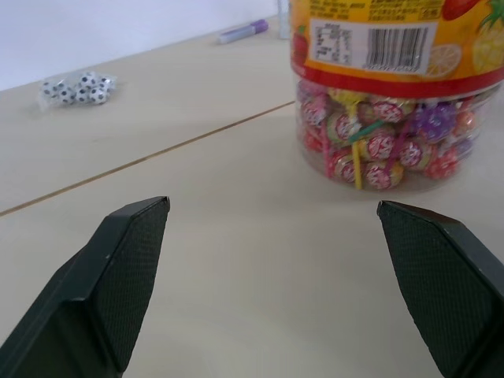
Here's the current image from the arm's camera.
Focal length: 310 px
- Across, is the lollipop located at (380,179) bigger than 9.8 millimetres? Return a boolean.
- True
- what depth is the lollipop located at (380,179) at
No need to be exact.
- 215 millimetres.
